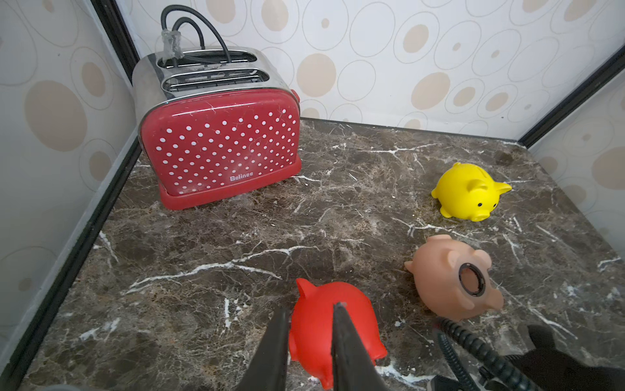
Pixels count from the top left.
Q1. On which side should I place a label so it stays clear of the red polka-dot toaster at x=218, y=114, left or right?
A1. Right

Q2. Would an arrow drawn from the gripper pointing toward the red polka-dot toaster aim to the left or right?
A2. Left

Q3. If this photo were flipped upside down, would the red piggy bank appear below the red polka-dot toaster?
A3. No

